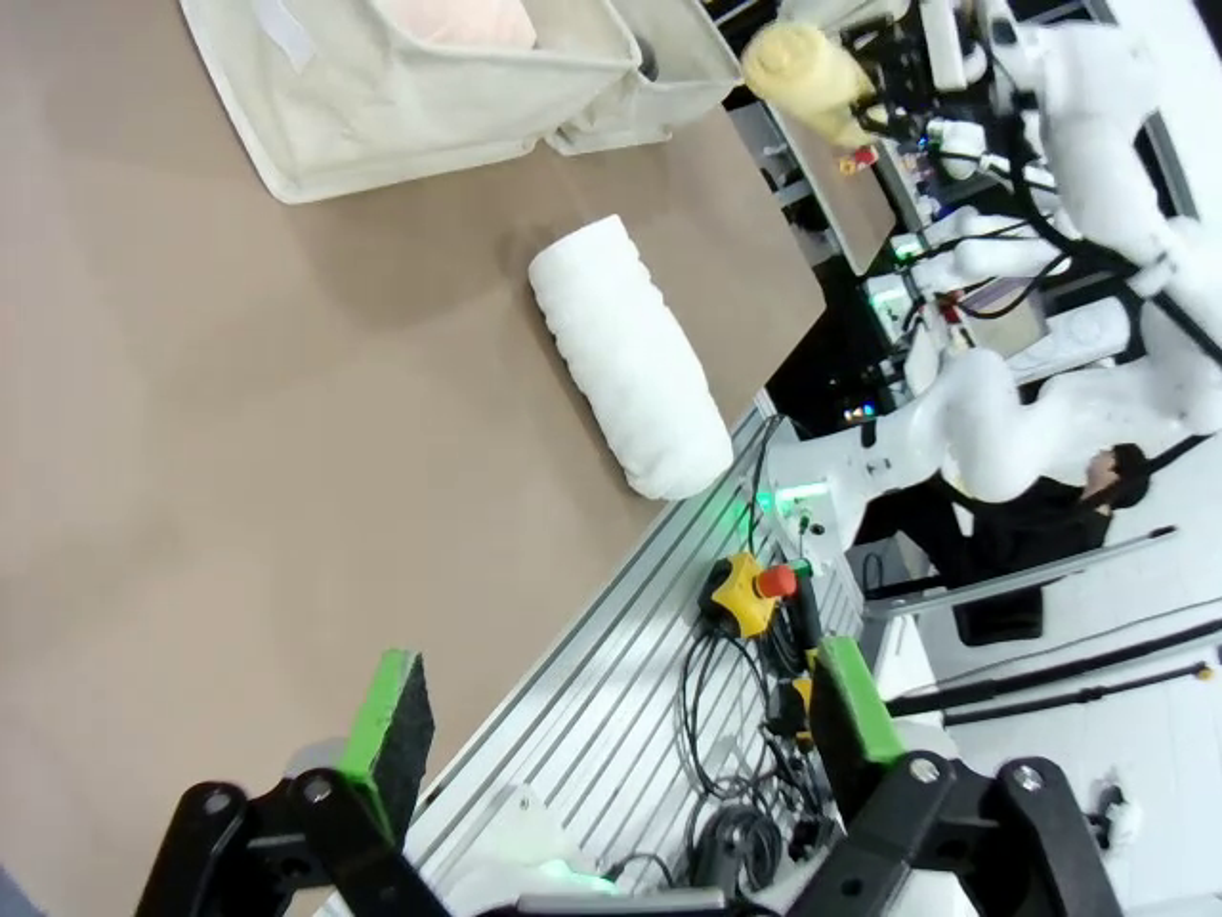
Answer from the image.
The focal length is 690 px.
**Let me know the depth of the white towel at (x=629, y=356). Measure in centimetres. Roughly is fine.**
About 48 centimetres

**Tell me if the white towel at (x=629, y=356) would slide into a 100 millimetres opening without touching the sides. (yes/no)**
Yes

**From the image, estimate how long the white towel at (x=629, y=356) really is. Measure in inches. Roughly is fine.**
About 8 inches

